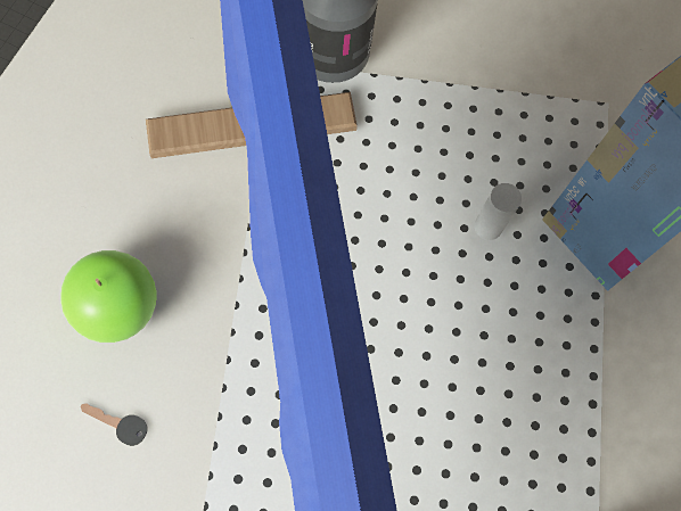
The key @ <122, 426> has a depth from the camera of 619 mm.
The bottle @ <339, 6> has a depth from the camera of 622 mm.
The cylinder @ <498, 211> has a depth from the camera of 622 mm.
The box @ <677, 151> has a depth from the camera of 496 mm.
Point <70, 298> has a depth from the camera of 595 mm.
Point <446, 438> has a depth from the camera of 628 mm.
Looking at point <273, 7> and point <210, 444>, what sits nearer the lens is point <273, 7>.
